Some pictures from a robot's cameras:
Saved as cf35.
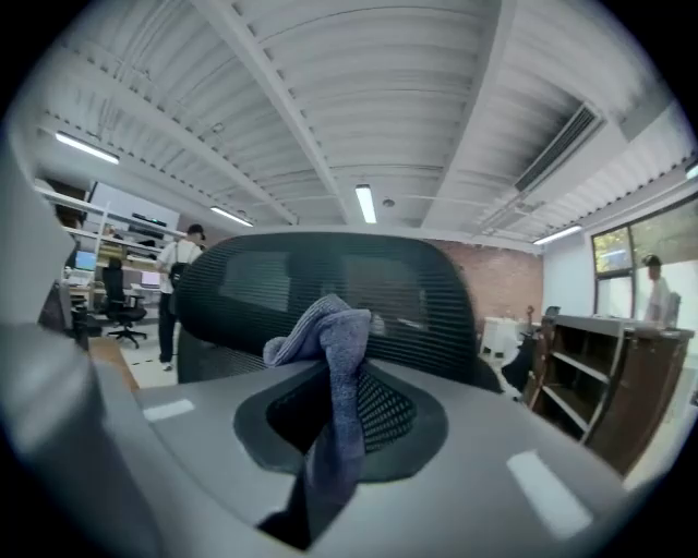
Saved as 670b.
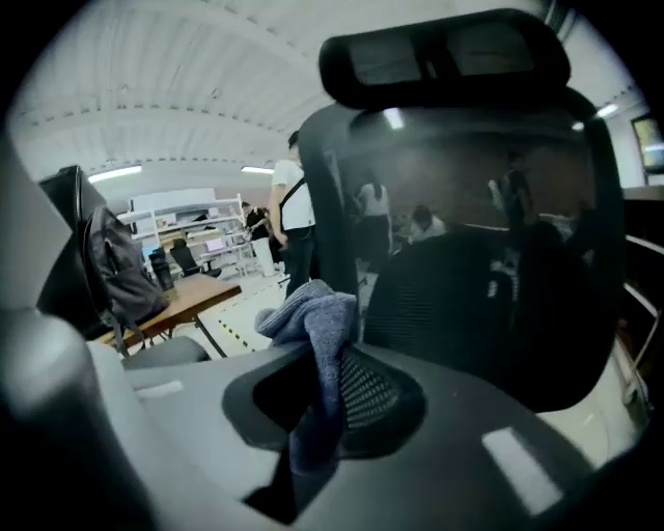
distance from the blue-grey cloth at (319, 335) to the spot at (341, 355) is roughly 2.1 centimetres
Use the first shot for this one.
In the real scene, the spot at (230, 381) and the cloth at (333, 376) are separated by 5.5 centimetres, point to point.
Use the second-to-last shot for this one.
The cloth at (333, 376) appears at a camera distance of 8.7 centimetres.
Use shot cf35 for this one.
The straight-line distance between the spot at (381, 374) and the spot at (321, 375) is 3.2 centimetres.
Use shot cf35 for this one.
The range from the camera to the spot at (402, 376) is 7.2 centimetres.
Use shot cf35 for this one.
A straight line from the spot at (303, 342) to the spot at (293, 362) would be 1.5 centimetres long.
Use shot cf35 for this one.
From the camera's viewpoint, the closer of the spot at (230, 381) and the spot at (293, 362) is the spot at (230, 381).
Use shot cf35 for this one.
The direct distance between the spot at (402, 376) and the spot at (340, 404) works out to 4.4 centimetres.
